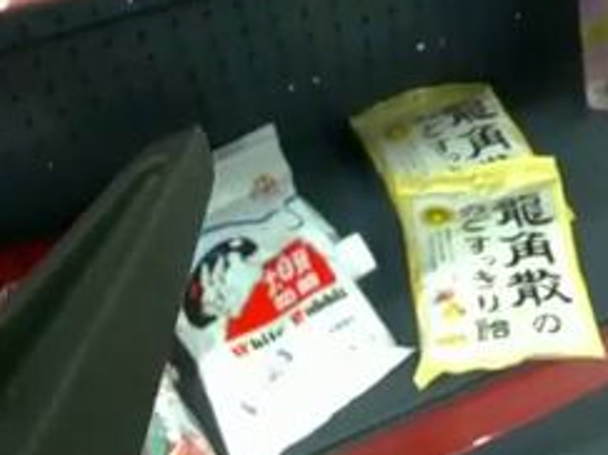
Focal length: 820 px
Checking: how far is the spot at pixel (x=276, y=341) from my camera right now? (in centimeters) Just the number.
57.2
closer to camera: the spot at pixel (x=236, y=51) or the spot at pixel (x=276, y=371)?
spot at pixel (x=276, y=371)
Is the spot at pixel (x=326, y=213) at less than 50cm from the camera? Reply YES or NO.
NO
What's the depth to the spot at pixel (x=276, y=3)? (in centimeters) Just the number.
64.7
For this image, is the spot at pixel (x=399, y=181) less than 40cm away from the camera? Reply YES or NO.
NO
